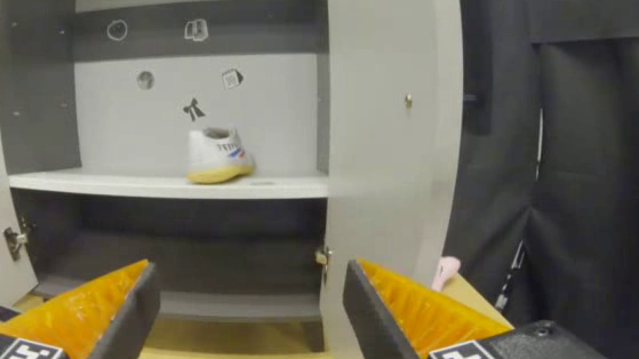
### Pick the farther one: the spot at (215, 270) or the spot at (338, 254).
The spot at (215, 270)

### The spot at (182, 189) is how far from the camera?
44.4 cm

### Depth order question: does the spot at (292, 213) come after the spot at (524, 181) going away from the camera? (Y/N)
N

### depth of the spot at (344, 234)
36.7 cm

